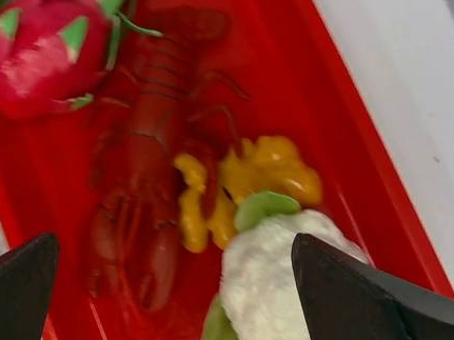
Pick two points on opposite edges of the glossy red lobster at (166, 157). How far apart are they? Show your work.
True size ≈ 27.6 cm
Edges: (144, 308), (189, 7)
Size in the image = √((189 - 144)² + (308 - 7)²) = 304 px
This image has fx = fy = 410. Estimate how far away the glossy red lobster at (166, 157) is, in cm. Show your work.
Depth = focal length · true size / size in the image = 410 · 27.6 / 304 = 37.2 cm
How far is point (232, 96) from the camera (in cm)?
38.0
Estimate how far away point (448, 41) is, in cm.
37.9
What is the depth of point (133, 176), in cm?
34.2
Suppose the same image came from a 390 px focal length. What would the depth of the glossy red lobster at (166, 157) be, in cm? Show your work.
Depth = focal length · true size / size in the image = 390 · 27.6 / 304 = 35.4 cm
